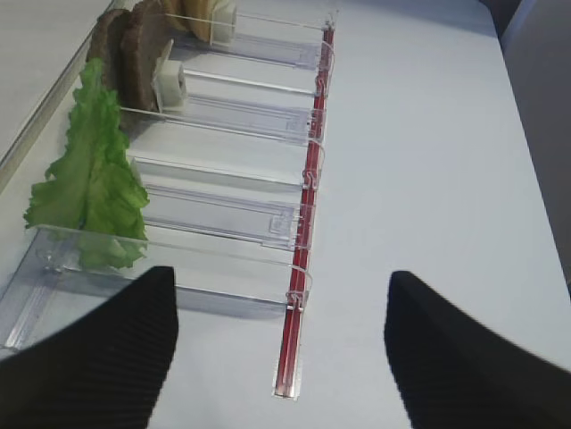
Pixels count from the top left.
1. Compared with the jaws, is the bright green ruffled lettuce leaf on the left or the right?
The bright green ruffled lettuce leaf? left.
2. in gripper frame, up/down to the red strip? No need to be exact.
Approximately 116 mm down.
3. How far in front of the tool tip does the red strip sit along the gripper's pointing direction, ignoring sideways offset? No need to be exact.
Approximately 135 mm.
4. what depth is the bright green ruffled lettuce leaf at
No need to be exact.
Approximately 273 mm.
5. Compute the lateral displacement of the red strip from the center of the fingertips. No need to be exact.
Estimate: 4 mm to the right.
